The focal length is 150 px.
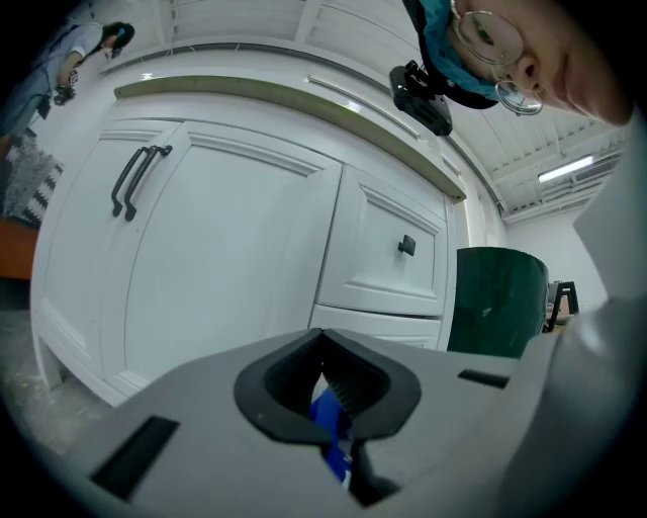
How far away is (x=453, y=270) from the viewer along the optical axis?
0.302m

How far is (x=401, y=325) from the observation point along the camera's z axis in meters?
0.230

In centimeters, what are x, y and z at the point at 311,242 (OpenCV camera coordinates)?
(-1.2, -2.3, 19.9)

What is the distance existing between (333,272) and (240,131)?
0.867ft

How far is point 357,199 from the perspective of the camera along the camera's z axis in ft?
0.747

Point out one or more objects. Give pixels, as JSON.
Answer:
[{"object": "dark green bin", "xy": [495, 293]}]

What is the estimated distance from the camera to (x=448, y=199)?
33.5cm

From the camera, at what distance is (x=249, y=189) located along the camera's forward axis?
183mm

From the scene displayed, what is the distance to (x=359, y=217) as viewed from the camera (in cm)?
22.6

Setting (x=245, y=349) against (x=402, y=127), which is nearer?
(x=245, y=349)

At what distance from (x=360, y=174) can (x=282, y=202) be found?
14.3 centimetres

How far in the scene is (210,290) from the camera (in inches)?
6.14

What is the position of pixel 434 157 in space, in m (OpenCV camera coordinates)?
(0.271, -0.246, 0.277)

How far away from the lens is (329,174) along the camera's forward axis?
0.218 metres

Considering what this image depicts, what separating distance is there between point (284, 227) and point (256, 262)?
2.27 inches

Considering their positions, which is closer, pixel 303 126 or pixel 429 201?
pixel 303 126

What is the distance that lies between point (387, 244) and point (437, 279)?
15.6cm

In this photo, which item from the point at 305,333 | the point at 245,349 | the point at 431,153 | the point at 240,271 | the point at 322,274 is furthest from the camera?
the point at 431,153
